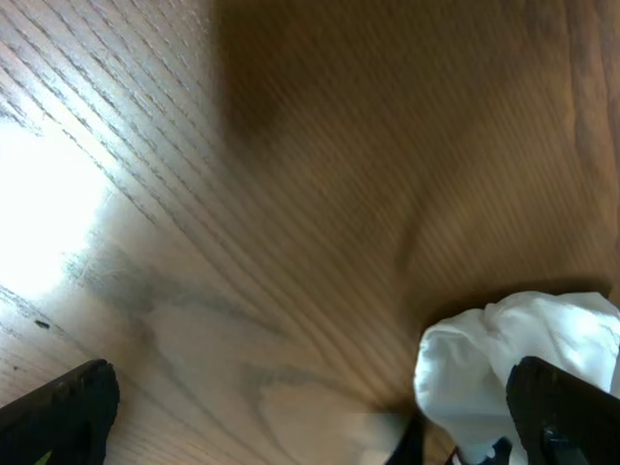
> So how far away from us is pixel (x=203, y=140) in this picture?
174 mm.
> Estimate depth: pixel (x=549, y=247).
244 mm.
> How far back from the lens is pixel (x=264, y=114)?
174 mm.
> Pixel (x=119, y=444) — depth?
249 mm.
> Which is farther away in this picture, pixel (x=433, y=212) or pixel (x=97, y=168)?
Pixel (x=433, y=212).
